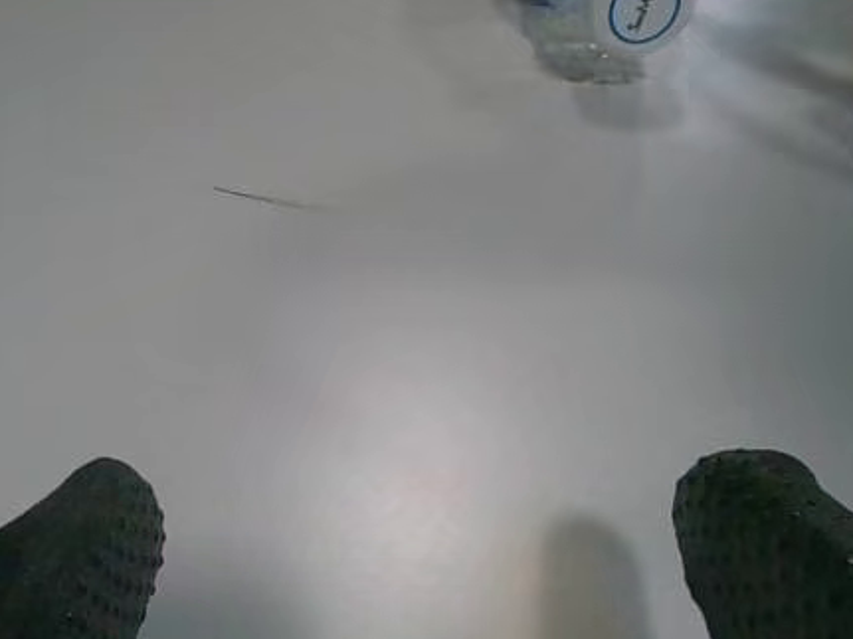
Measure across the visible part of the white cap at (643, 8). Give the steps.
Physical size ≈ 2.5 cm
Edges: (594, 8), (691, 8)
Size in the image = 691 - 594 = 97 px
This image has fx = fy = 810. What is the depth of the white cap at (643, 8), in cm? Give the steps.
Distance from the camera = focal length × physical size / size in the image = 810 × 2.5 / 97 = 20.9 cm
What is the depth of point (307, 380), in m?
0.14
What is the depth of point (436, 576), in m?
0.12
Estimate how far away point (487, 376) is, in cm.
14.4
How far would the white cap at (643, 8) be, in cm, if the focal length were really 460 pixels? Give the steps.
Distance from the camera = focal length × physical size / size in the image = 460 × 2.5 / 97 = 11.9 cm
